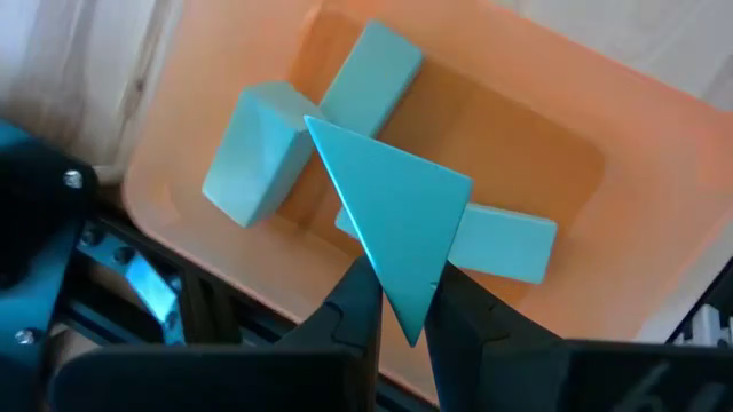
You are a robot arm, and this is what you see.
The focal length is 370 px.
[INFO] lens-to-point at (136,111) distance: 21.4 centimeters.
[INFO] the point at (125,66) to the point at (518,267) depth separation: 3.7 centimeters.
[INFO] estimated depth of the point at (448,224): 8.6 centimeters.
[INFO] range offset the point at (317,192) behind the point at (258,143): 4.8 centimeters.
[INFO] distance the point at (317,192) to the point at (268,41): 8.3 centimeters.
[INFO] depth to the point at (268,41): 19.4 centimeters.
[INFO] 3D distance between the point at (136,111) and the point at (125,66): 2.5 centimeters.
